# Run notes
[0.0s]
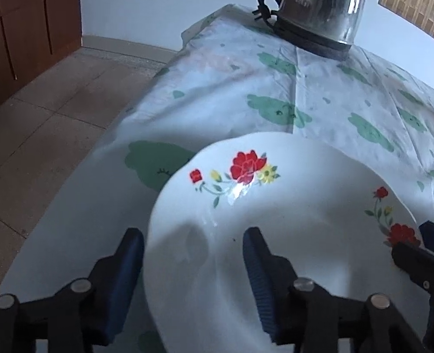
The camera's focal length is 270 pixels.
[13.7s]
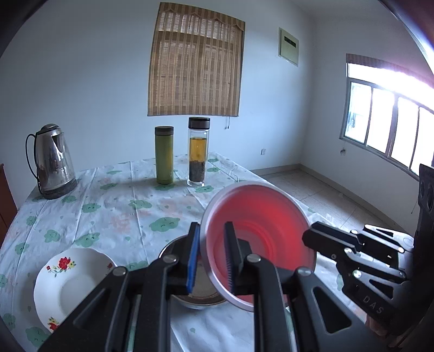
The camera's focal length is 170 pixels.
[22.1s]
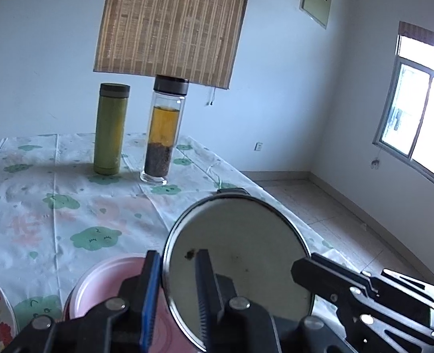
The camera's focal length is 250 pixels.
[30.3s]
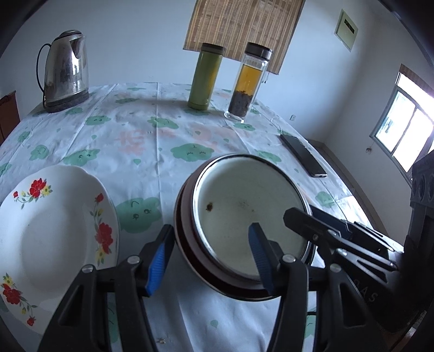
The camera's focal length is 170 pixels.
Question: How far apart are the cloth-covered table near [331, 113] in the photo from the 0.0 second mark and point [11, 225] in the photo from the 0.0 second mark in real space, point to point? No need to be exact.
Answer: approximately 113 centimeters

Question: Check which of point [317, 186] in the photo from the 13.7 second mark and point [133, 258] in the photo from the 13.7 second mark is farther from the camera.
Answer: point [317, 186] in the photo from the 13.7 second mark

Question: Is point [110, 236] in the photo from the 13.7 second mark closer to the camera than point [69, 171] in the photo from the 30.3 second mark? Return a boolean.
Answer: false

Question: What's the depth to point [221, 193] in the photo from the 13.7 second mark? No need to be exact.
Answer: approximately 14 centimeters

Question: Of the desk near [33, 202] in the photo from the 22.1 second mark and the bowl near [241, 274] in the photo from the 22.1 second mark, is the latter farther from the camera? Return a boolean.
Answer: false

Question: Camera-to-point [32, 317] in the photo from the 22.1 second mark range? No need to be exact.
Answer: approximately 16 centimeters

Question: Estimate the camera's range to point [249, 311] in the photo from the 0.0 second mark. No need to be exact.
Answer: approximately 12 centimeters

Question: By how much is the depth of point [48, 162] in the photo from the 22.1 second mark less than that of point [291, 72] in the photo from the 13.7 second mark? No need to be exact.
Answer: 166 centimeters

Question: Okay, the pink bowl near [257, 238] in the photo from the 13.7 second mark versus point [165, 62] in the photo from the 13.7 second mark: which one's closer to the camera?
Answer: the pink bowl near [257, 238] in the photo from the 13.7 second mark

